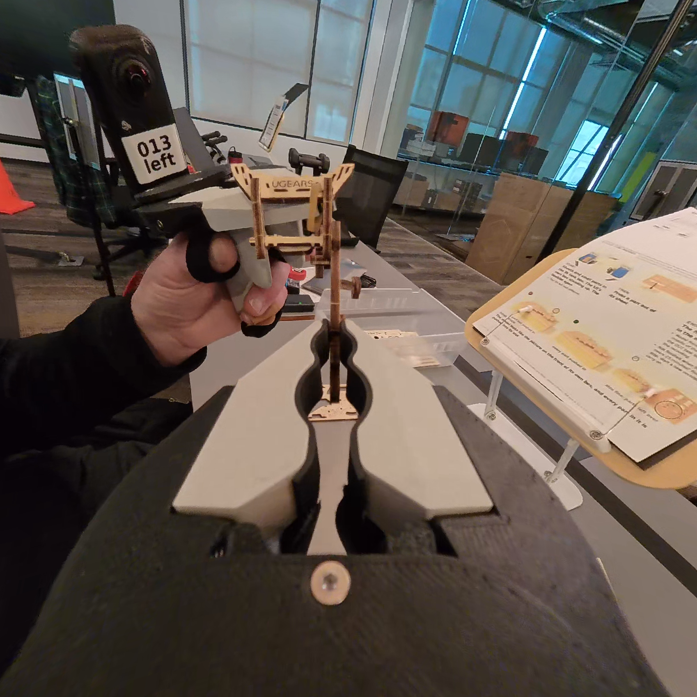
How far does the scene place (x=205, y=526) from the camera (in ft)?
0.19

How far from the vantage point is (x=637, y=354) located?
17.06 inches

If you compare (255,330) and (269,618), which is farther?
(255,330)

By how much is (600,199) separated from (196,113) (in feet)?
15.34

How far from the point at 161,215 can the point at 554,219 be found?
3.90 m

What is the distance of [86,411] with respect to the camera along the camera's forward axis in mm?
283

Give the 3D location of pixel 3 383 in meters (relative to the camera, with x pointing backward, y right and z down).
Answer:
(-0.274, -0.303, 0.031)

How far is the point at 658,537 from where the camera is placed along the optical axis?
513mm

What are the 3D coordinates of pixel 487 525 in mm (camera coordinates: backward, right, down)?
(-62, 25, 33)

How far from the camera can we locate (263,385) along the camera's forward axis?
93 millimetres

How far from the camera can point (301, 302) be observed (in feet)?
2.74

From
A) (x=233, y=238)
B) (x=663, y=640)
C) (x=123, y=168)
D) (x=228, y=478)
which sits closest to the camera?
(x=228, y=478)

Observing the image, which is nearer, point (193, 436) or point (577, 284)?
point (193, 436)

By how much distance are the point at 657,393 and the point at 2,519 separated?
675 millimetres

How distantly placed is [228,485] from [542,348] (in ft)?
1.73

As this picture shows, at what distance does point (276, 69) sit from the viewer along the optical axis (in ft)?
13.84

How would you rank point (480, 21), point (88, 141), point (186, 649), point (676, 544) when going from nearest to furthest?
point (186, 649) → point (676, 544) → point (88, 141) → point (480, 21)

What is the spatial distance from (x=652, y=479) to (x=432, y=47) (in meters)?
6.04

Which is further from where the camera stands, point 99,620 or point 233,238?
point 233,238

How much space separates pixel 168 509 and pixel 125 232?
3374mm

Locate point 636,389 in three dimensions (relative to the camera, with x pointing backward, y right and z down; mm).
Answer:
(-414, 344, 50)

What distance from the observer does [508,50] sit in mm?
4997

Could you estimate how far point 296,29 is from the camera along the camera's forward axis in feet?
13.44
